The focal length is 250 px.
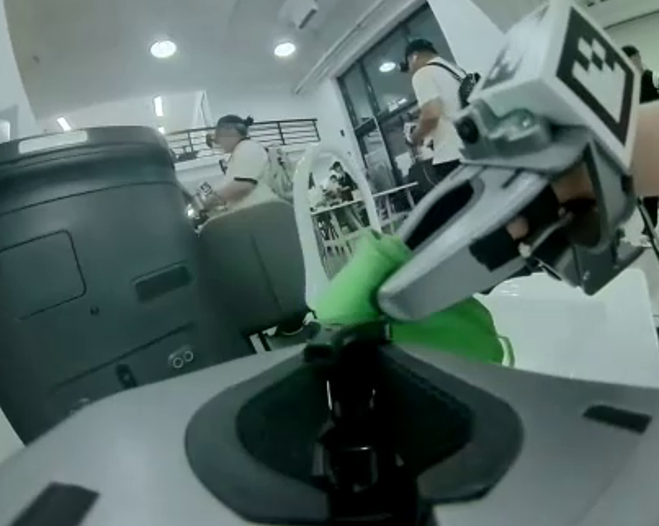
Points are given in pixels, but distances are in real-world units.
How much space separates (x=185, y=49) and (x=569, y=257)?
20.758ft

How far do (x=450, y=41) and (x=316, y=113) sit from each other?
429.8cm

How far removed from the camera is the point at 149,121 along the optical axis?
4.37 m

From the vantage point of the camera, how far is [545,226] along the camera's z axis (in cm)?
9.0

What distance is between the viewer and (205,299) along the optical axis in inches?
20.96

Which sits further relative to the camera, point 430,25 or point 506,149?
point 430,25

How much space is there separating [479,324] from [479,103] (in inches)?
4.97

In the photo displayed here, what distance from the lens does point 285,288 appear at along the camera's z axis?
0.83 metres

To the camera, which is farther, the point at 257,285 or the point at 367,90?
the point at 367,90

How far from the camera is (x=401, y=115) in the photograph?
497.5 cm

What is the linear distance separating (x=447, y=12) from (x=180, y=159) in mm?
6390

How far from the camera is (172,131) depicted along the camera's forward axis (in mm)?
4724

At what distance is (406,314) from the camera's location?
11.4 centimetres

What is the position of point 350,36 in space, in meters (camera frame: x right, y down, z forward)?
(0.414, -5.162, 4.223)

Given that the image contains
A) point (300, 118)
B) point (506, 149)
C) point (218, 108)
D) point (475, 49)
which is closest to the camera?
point (506, 149)

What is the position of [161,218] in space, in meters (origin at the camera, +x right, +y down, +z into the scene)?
(-0.361, -0.086, 0.470)

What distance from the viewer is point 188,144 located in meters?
5.04

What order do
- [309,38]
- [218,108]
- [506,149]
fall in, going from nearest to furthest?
1. [506,149]
2. [309,38]
3. [218,108]

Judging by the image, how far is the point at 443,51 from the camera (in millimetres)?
3483

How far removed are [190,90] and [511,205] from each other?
23.269ft

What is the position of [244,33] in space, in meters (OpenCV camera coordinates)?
(-1.916, -4.750, 3.744)

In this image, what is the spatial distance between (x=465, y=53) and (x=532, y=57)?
519.4 cm

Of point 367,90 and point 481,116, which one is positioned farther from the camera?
point 367,90
